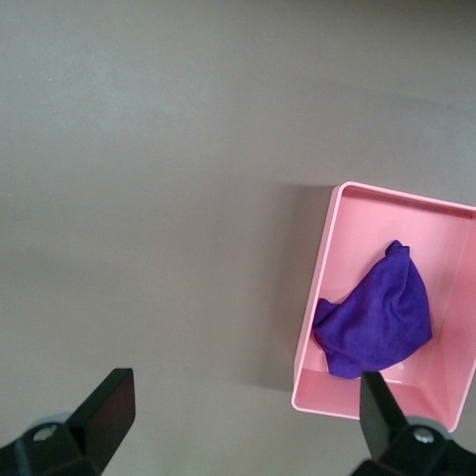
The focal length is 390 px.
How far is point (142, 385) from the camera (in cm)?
63.2
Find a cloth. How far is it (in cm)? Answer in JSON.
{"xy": [368, 332], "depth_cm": 59.0}
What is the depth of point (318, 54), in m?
0.537
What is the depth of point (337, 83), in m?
0.545
